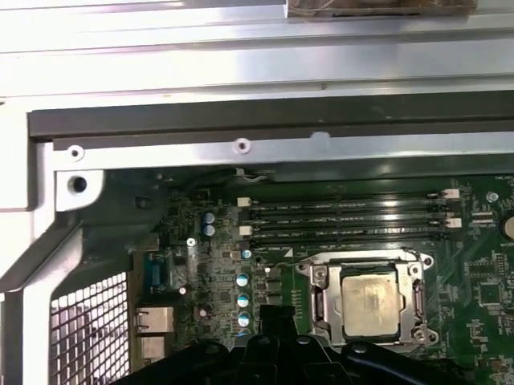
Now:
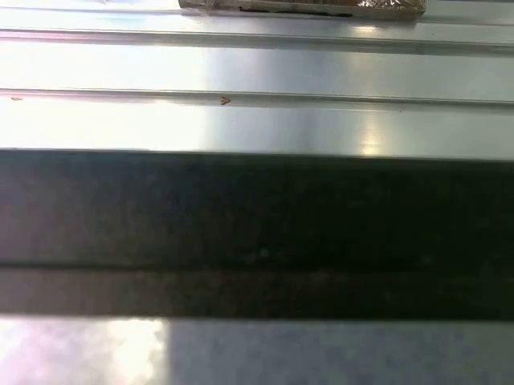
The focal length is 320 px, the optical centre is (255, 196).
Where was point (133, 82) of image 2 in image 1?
[254, 77]
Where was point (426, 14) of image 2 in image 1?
[476, 8]
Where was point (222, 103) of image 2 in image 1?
[322, 88]
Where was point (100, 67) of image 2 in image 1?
[228, 68]
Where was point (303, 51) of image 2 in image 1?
[381, 45]
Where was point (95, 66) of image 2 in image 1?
[223, 67]
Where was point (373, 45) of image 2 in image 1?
[436, 36]
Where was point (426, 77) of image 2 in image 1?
[479, 58]
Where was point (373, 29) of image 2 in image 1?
[435, 23]
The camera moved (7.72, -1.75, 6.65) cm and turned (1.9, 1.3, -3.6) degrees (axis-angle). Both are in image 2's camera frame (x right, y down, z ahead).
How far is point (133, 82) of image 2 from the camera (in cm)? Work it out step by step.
Same point in image 1: (254, 77)
Lens distortion: small
Corrected for the turn = (254, 77) rotated by (-1.9, -1.3, 3.6) degrees = (254, 89)
Shift in x = 254 - 133 = 121 px
Pixels from centre = 254 - 255 = -1 px
Depth = (focal length * move right - pixels from centre * move ahead) / shift = (320 * 7.72 - (-1) * 6.65) / 121 = (2470.4 - (-6.65)) / 121 = 2477.05 / 121 = 20.5 cm
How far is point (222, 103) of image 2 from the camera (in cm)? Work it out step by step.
Same point in image 1: (322, 88)
Lens distortion: small
Corrected for the turn = (322, 88) rotated by (-1.9, -1.3, 3.6) degrees = (320, 104)
Shift in x = 320 - 222 = 98 px
Pixels from centre = 320 - 255 = 65 px
Depth = (focal length * move right - pixels from centre * move ahead) / shift = (320 * 7.72 - 65 * 6.65) / 98 = (2470.4 - 432.25) / 98 = 2038.15 / 98 = 20.8 cm
